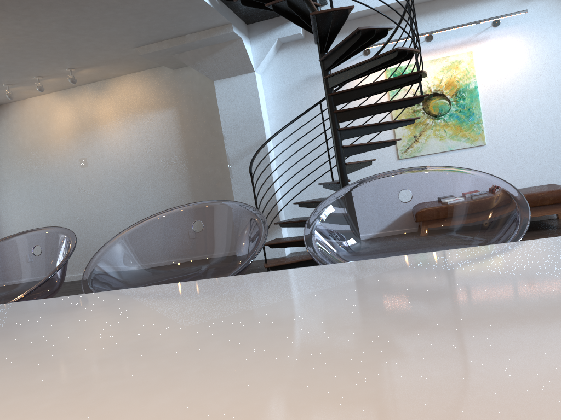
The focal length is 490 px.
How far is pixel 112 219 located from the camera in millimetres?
7579

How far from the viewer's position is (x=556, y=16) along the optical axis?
5.91 meters

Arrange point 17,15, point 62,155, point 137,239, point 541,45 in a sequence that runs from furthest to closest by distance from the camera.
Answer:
point 62,155
point 541,45
point 17,15
point 137,239

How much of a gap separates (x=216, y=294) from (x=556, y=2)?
6674 mm

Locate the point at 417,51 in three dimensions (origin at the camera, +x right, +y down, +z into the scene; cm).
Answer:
(129, -149, 457)

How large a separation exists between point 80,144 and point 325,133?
3947mm

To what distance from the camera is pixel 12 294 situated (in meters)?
1.67

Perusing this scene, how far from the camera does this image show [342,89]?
21.6 feet

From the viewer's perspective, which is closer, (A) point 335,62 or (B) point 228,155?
(A) point 335,62

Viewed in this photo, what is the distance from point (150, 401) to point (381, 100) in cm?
642

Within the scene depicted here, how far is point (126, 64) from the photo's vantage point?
22.1 feet

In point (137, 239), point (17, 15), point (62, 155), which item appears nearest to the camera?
point (137, 239)

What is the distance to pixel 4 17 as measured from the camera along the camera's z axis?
458cm

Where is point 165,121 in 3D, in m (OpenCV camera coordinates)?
(-1.71, -1.32, 7.22)

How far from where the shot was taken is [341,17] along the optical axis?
437cm

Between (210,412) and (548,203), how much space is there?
5732 millimetres

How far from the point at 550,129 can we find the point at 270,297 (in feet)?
20.9

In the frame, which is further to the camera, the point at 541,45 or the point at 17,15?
the point at 541,45

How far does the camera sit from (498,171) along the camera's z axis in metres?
6.23

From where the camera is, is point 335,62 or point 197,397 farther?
point 335,62

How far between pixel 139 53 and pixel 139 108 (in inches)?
50.5

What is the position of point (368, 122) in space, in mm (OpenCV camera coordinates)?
(1184, -1184, 6543)

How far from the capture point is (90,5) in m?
4.64
